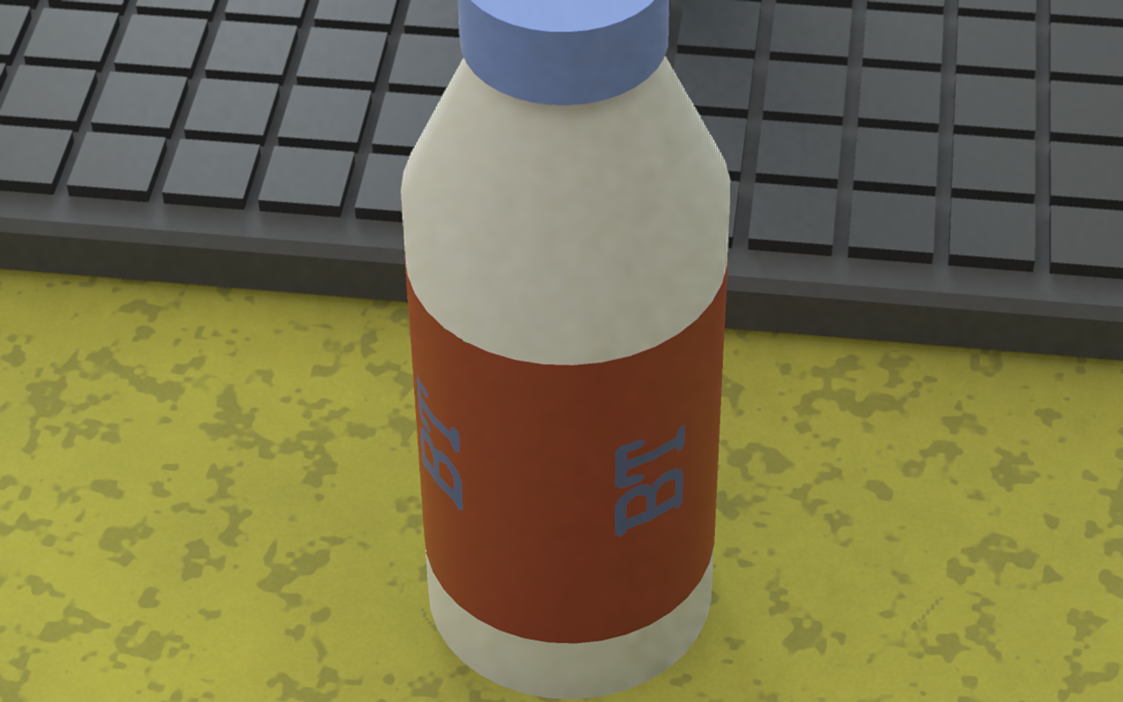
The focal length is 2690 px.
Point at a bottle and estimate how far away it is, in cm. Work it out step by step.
Position in the image: (567, 347)
Edge pixels: (411, 349), (723, 349)
Size in the image = 723 − 411 = 312 px
Physical size ≈ 4.8 cm
Depth = focal length × physical size / size in the image = 2690 × 4.8 / 312 = 41.4 cm
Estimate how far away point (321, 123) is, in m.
0.537
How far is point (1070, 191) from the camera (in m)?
0.520
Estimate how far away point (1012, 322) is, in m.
0.505
